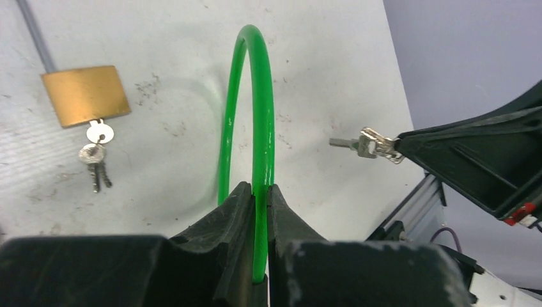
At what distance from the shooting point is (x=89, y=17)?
10.07 inches

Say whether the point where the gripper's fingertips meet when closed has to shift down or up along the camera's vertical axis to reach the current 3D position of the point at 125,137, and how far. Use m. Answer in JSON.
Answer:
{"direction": "up", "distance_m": 0.036}

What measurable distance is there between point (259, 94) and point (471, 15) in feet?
1.895

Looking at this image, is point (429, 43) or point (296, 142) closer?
point (296, 142)

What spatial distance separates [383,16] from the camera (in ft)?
1.834

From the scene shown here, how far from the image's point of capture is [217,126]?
33.2cm

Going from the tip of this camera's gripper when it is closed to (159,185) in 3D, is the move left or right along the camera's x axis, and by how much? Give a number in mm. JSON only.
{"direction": "left", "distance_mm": 110}

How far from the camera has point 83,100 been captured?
23.8cm

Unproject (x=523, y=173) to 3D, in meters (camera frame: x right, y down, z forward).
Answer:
(0.173, 0.011, 0.185)

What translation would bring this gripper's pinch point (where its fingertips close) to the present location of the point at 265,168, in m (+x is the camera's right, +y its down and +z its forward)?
(0.003, -0.011, 0.000)

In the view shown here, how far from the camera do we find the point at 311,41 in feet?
1.415

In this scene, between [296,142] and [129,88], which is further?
[296,142]

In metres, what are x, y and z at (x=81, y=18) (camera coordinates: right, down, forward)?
(-0.173, -0.127, 0.252)

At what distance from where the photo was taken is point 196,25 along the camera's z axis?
31.9cm

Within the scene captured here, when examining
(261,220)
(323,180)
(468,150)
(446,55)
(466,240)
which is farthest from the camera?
(466,240)

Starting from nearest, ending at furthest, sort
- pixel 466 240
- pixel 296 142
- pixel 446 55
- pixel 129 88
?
pixel 129 88, pixel 296 142, pixel 446 55, pixel 466 240

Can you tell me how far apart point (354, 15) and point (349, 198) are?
0.330m

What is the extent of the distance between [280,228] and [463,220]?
2.543ft

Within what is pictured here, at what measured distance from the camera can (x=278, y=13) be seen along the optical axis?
1.290ft

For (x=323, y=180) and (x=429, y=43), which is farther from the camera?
(x=429, y=43)

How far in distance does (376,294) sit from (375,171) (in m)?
0.531

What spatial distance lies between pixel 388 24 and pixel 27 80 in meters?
0.660

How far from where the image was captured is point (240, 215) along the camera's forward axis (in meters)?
0.097

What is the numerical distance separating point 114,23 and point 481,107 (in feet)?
2.147

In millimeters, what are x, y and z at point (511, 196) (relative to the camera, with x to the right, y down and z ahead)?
(166, 27, 188)

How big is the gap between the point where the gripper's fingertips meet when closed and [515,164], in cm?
17.9

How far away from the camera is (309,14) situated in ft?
1.411
